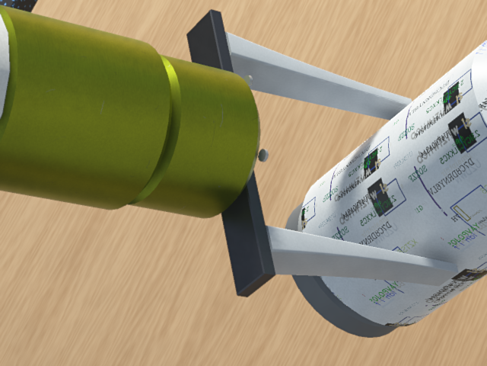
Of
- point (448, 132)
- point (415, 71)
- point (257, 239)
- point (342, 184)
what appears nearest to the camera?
point (257, 239)

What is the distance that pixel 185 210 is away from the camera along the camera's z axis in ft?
1.96

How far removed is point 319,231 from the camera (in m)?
0.68

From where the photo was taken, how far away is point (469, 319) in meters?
1.72

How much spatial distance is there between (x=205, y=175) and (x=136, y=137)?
0.121 ft

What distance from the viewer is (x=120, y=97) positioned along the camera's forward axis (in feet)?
1.81

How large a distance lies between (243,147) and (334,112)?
1244 mm

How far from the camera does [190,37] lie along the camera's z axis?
0.65 metres

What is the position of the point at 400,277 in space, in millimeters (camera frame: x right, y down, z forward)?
(65, 39, 643)

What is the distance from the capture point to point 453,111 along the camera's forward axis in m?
0.63

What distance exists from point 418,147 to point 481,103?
0.121 feet

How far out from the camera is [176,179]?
1.890 ft

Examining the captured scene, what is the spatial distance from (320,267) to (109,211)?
1201mm

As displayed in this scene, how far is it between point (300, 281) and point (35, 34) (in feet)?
0.69

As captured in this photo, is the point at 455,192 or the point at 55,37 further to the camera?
the point at 455,192

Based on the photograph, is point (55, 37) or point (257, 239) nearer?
point (55, 37)

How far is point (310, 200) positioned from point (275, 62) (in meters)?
0.08

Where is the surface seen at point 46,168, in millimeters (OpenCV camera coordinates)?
(-69, -5, 545)

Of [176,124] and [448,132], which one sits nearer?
[176,124]

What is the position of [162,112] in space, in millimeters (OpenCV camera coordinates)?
(-29, -25, 561)

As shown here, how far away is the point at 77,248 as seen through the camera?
70.36 inches

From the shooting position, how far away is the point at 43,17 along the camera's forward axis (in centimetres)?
55.6

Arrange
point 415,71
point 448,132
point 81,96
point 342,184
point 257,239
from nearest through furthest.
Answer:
point 81,96
point 257,239
point 448,132
point 342,184
point 415,71
